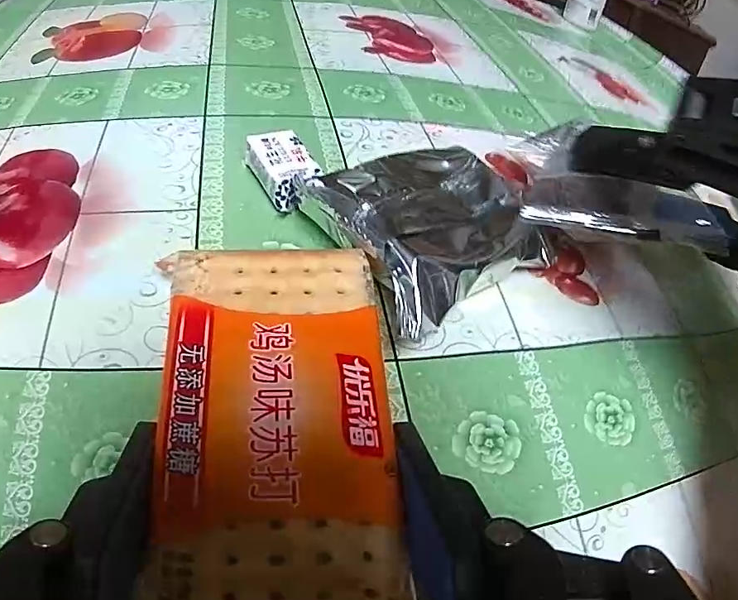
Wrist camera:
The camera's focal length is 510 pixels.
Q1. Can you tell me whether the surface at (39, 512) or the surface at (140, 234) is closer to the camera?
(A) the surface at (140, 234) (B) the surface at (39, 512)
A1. (B)

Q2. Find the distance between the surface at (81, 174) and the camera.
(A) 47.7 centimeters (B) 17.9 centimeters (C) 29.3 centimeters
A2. (B)

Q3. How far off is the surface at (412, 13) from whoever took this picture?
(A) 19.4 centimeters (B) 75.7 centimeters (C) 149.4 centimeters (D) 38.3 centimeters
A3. (D)

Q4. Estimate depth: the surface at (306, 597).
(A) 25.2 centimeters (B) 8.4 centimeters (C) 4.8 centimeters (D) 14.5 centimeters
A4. (B)

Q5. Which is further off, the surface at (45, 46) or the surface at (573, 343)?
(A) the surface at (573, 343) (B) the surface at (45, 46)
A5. (B)

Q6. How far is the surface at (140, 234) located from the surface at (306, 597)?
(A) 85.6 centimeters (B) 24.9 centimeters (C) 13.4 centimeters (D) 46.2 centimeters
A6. (C)

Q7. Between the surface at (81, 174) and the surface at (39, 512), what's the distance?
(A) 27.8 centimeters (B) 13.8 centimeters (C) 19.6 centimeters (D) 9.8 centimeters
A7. (B)

